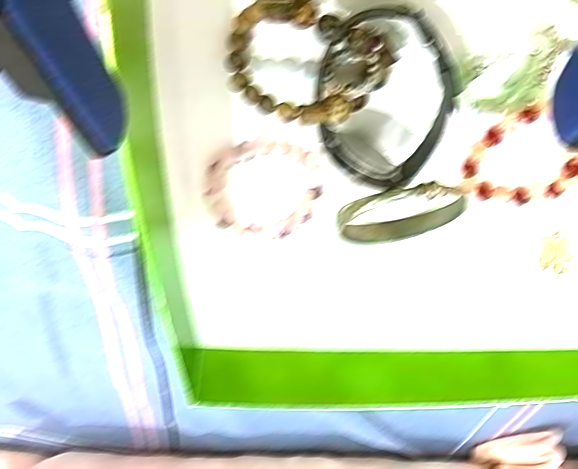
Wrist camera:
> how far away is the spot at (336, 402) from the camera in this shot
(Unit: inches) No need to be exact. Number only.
10
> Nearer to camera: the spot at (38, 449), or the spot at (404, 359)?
spot at (404, 359)
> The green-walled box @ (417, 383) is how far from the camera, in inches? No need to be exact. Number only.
10
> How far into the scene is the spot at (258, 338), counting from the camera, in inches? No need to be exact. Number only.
10
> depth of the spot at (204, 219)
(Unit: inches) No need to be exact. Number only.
10
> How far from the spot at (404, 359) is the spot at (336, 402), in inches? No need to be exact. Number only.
2
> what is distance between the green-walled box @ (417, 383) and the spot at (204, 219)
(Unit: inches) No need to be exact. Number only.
5
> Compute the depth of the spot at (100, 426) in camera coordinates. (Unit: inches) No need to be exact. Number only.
16
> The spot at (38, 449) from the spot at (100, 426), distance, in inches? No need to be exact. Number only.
5
